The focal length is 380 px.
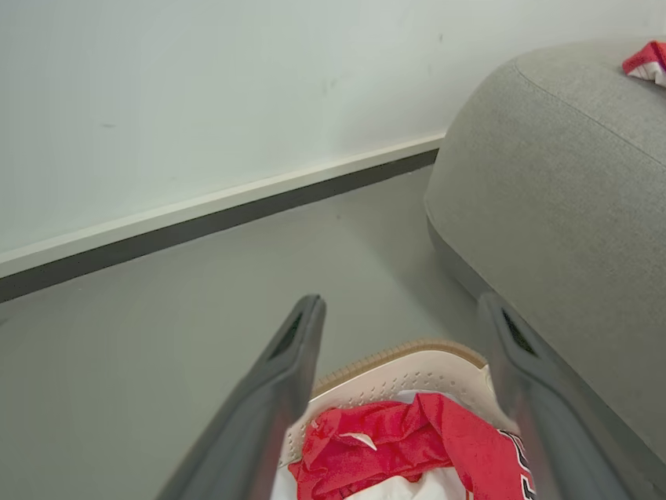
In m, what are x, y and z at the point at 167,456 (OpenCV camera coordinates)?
(-0.173, 0.217, 0.412)

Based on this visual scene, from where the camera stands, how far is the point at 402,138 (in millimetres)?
722

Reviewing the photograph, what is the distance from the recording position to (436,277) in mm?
607

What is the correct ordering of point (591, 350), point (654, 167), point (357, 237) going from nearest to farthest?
1. point (654, 167)
2. point (591, 350)
3. point (357, 237)

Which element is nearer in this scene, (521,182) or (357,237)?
(521,182)

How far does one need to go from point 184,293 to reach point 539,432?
21.57 inches

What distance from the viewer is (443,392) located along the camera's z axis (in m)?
0.39

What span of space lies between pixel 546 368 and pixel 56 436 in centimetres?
51.3

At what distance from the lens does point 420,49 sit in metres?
0.61

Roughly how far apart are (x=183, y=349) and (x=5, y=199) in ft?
0.81

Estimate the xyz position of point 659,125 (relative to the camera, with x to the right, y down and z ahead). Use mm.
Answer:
(294, -115, 306)

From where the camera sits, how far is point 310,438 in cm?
33.2

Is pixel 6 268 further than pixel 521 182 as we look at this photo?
Yes

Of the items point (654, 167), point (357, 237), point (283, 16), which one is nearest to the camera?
point (654, 167)

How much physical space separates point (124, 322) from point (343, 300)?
28.2 centimetres

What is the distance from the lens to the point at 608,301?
1.083 ft

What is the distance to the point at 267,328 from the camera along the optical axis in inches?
20.64

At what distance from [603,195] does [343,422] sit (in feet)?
1.04

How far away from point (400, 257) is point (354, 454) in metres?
0.35

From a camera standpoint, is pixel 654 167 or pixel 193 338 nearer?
pixel 654 167

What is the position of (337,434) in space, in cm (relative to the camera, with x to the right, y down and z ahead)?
(0.4, 16.8, 33.9)

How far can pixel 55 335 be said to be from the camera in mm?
500

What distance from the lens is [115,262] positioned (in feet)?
1.89
